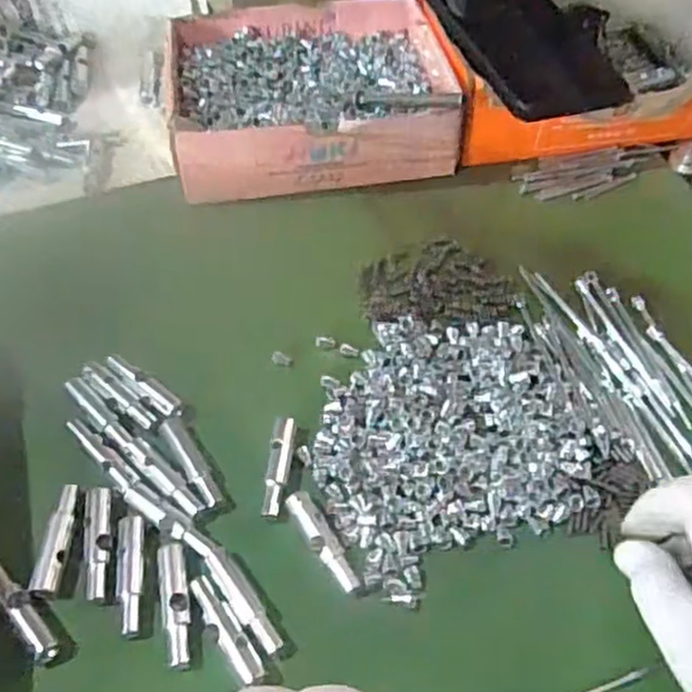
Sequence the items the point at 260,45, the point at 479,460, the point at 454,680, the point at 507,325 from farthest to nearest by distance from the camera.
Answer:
the point at 260,45, the point at 507,325, the point at 479,460, the point at 454,680

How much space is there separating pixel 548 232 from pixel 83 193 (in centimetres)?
28.9

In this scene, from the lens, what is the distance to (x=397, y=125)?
0.434 metres

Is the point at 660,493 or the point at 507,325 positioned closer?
the point at 660,493

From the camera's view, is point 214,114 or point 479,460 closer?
point 479,460

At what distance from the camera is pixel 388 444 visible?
1.168ft

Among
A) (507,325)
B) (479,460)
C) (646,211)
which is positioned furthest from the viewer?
(646,211)

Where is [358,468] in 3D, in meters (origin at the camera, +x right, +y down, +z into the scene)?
(0.006, 0.058, 0.350)

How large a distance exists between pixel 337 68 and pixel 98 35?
0.199m

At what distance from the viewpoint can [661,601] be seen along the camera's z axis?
0.289 m

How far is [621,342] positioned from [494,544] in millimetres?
137

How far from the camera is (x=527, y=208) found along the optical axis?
46.0 centimetres

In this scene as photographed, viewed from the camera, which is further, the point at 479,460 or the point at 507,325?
the point at 507,325

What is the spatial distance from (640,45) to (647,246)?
21.1cm

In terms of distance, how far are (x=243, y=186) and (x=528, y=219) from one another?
0.176 metres

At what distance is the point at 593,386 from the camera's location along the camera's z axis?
0.375 m

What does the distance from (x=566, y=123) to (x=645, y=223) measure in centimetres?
7.8

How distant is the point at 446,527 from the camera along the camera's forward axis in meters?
0.335

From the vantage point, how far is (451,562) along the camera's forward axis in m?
0.328

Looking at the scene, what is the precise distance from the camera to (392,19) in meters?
0.521

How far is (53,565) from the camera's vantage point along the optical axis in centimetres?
31.8

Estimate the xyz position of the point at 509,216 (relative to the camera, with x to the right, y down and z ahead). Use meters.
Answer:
(0.101, -0.080, 0.454)

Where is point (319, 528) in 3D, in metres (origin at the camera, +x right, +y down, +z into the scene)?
(-0.012, 0.082, 0.330)
